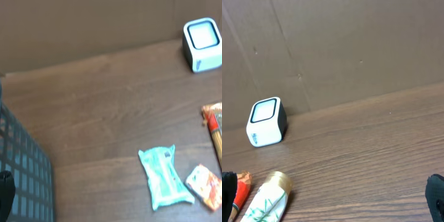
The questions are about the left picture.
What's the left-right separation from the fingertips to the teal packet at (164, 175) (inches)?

3.8 inches to the right, roughly.

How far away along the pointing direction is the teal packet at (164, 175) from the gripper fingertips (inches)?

9.5 inches in the pointing direction.

